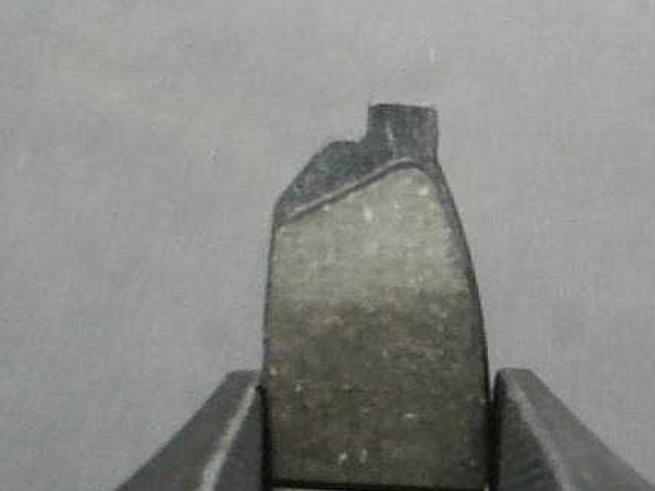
The depth at the spot at (223, 434) is 96 mm.
As far as I can tell, the spot at (318, 427) is 113 mm from the camera.
Between the spot at (554, 401) and the spot at (517, 430), the distance is 6 mm.
In camera coordinates, the spot at (505, 392) has a depth of 109 mm.
Measured from the camera, the spot at (517, 430) is 102 mm away.
Checking the spot at (289, 88) against the spot at (554, 401), the farther from the camera turns out to be the spot at (289, 88).
The depth at the spot at (427, 149) is 113 mm.
Going straight from the spot at (505, 392) to the spot at (223, 434) covers 41 mm.
